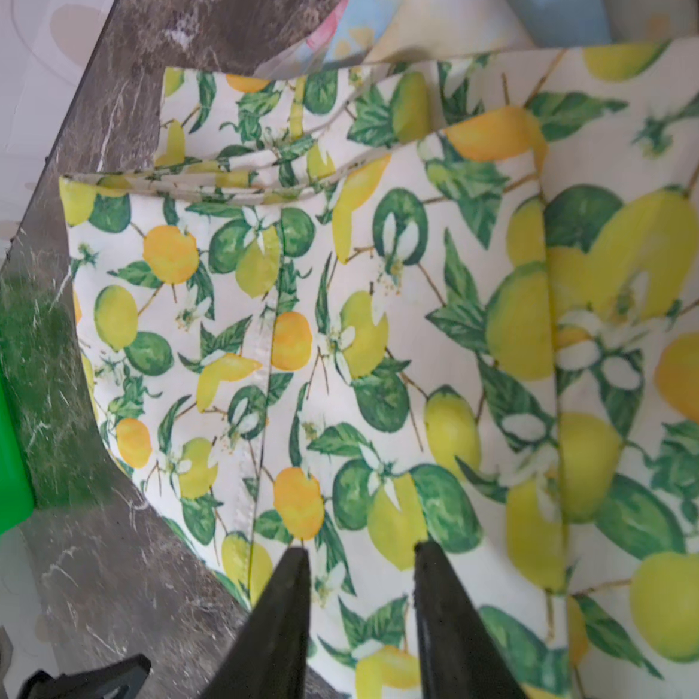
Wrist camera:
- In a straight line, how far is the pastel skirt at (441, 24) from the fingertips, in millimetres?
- 128mm
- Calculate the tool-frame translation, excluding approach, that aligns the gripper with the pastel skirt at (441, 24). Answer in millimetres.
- right 22mm and up 108mm
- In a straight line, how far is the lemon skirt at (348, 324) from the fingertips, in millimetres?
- 64mm
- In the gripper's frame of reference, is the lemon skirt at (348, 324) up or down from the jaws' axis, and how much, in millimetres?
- up 33mm
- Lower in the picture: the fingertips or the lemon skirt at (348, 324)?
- the fingertips
